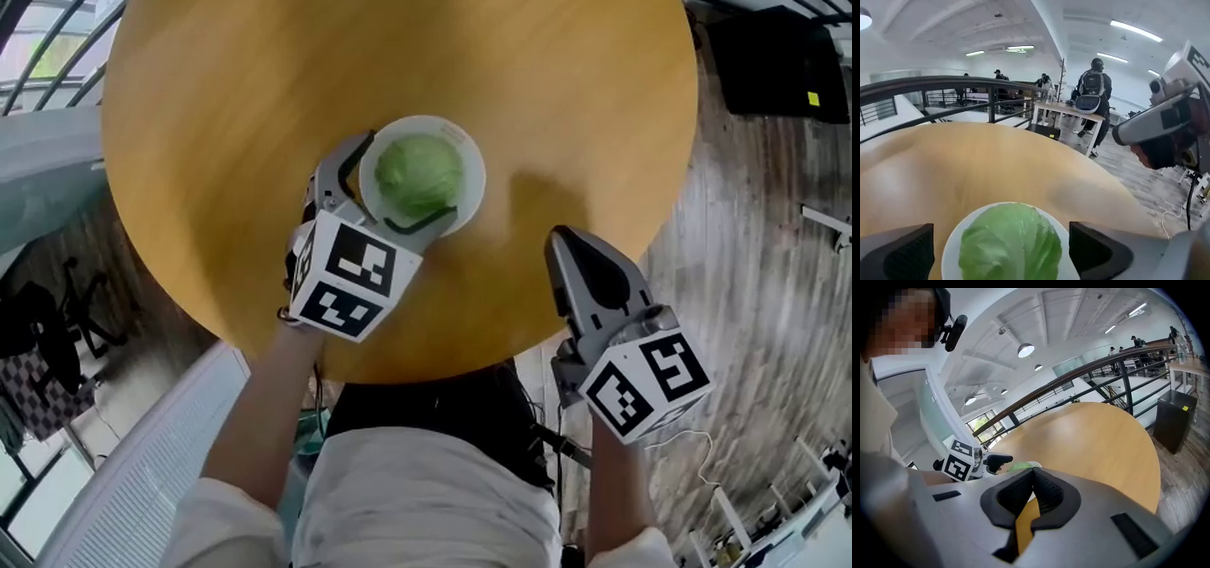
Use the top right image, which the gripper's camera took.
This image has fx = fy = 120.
distance from camera to the spot at pixel column 980, row 48?
(a) 10.24 meters
(b) 4.97 meters
(c) 2.41 meters
(d) 21.09 meters
b
Compare the depth of the spot at pixel column 997, row 184 and the spot at pixel column 928, row 110. Which is farther?
(a) the spot at pixel column 928, row 110
(b) the spot at pixel column 997, row 184
a
Tell me how far into the scene the spot at pixel column 1018, row 65 sits, measured from the camera.
(a) 2.19 meters
(b) 3.55 meters
(c) 5.76 meters
c
Give the depth of the spot at pixel column 1075, row 55 relative to the camera.
(a) 5.57 meters
(b) 12.17 meters
a
